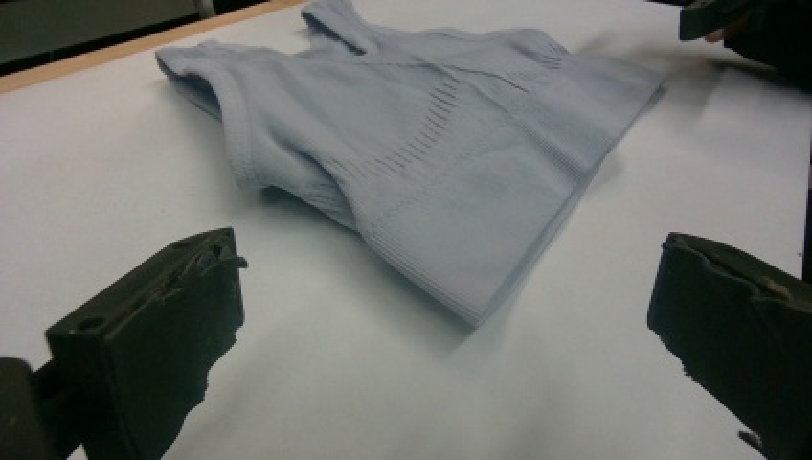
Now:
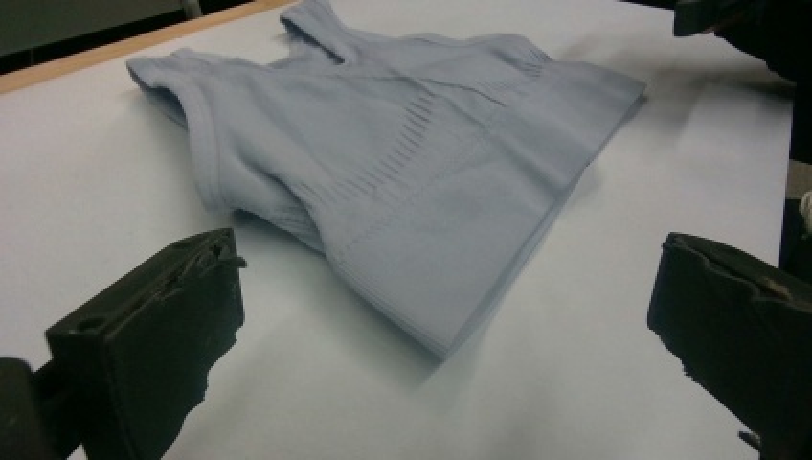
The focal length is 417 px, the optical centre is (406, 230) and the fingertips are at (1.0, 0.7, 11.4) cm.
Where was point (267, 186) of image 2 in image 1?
[298, 163]
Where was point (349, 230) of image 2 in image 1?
[380, 204]
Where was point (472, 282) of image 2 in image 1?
[500, 256]
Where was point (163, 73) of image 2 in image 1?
[192, 61]
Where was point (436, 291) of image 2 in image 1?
[466, 263]
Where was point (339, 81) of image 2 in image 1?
[365, 68]
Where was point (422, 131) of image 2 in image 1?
[447, 115]
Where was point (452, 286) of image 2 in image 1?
[482, 259]
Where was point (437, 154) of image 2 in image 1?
[462, 136]
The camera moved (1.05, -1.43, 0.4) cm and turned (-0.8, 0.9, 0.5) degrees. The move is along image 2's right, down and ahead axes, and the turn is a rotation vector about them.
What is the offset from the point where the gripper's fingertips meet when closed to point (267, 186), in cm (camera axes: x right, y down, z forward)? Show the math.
Match in image 1: (298, 163)
Lens distortion: small
With the camera's turn undone = (298, 163) rotated by (0.8, -0.9, -0.5) degrees = (290, 158)
Parallax in y = 158 - 186 = -28 px
Pixels from centre = 158 - 230 = -72 px
Depth = (focal length * move down - pixels from centre * move ahead) / parallax = (417 * (-1.43) - (-72) * 0.4) / (-28) = (-596.31 - (-28.8)) / (-28) = -567.51 / (-28) = 20.3 cm
Right of the camera = (x - centre x) * depth / focal length = (267 - 406) * 20.3 / 417 = -6.8 cm
Down from the camera = (y - centre y) * depth / focal length = (186 - 230) * 20.3 / 417 = -2.1 cm
Offset = (right, down, depth) - fingertips = (-6.8, -2.1, 20.3) - (1.0, 0.7, 11.4) = (-7.8, -2.8, 8.9) cm
Between the fingers? no
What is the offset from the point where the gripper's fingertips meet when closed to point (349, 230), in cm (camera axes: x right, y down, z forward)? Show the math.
Match in image 1: (380, 204)
Lens distortion: small
With the camera's turn undone = (380, 204) rotated by (0.8, -0.9, -0.5) degrees = (373, 198)
Parallax in y = 198 - 230 = -32 px
Pixels from centre = 198 - 230 = -32 px
Depth = (focal length * move down - pixels from centre * move ahead) / parallax = (417 * (-1.43) - (-32) * 0.4) / (-32) = (-596.31 - (-12.8)) / (-32) = -583.51 / (-32) = 18.2 cm
Right of the camera = (x - centre x) * depth / focal length = (349 - 406) * 18.2 / 417 = -2.5 cm
Down from the camera = (y - centre y) * depth / focal length = (230 - 230) * 18.2 / 417 = 0.0 cm
Offset = (right, down, depth) - fingertips = (-2.5, 0.0, 18.2) - (1.0, 0.7, 11.4) = (-3.5, -0.7, 6.8) cm
Between the fingers? no
